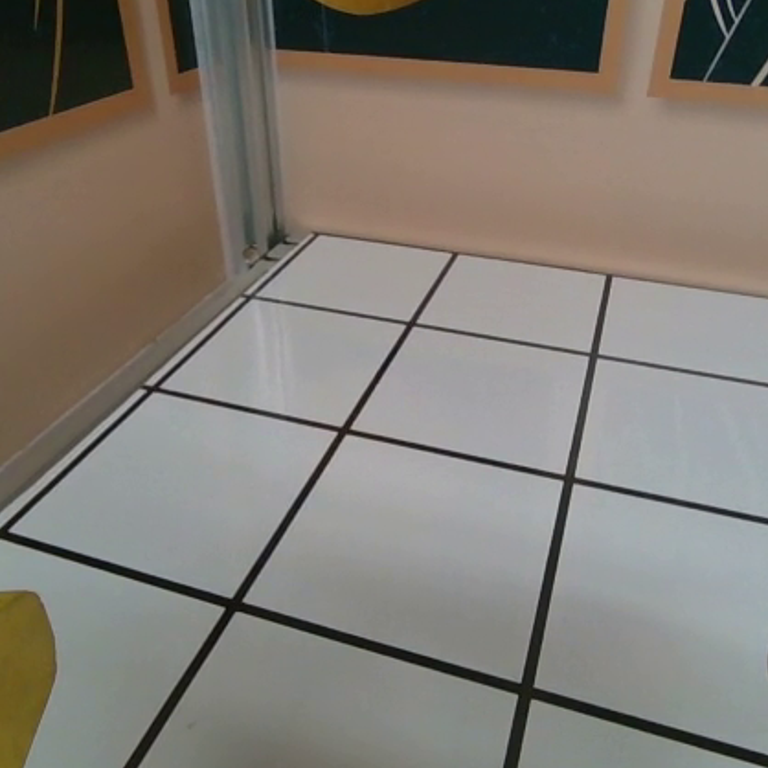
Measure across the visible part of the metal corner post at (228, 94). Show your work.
Physical size ≈ 5.0 cm
Endpoints: (202, 98), (272, 90)
Size in the image = sqrt((272 - 202)^2 + (98 - 90)^2) = 70 px
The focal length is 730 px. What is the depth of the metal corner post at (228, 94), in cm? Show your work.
Depth = focal length * physical size / size in the image = 730 * 5.0 / 70 = 52.1 cm
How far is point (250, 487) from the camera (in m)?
0.294
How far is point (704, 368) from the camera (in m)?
0.369
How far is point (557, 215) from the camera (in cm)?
49.4
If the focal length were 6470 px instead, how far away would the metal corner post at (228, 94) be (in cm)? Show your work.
Depth = focal length * physical size / size in the image = 6470 * 5.0 / 70 = 462.1 cm
